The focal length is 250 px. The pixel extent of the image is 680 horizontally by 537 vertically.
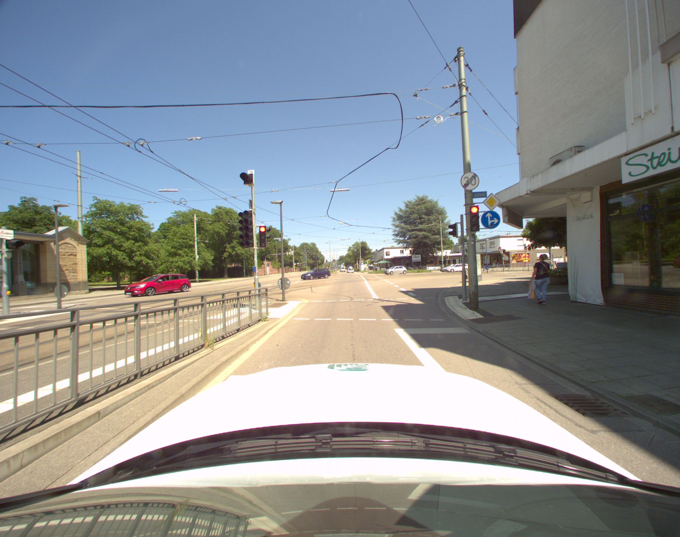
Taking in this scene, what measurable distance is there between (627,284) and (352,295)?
1002 centimetres

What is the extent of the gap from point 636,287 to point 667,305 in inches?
27.4

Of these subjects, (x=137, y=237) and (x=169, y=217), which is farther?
(x=169, y=217)

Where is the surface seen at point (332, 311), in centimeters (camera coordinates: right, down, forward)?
(-43, 155, 895)

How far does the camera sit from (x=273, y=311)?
9.19 m

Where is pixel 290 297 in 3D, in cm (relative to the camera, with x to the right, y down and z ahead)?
(-293, 162, 1377)

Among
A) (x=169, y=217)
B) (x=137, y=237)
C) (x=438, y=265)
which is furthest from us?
(x=438, y=265)

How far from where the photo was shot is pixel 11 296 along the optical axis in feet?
55.3

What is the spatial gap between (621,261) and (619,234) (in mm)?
800

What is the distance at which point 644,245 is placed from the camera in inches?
251

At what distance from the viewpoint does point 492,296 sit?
34.5ft

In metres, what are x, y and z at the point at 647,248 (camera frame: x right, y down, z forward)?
(8.27, -0.50, 6.95)

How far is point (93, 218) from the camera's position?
26.4 metres

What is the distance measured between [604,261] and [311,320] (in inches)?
329

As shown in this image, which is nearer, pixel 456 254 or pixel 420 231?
pixel 420 231

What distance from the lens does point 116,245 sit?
26.4 meters

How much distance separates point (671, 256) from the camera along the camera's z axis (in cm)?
586

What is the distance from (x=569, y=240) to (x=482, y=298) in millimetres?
3516

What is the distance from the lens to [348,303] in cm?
1068

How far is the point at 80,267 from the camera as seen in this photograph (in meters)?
21.2

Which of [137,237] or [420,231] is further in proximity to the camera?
[420,231]

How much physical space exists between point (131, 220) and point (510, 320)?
35.4 meters

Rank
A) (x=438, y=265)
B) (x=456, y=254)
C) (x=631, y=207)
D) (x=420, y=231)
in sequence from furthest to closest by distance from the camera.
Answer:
1. (x=456, y=254)
2. (x=420, y=231)
3. (x=438, y=265)
4. (x=631, y=207)
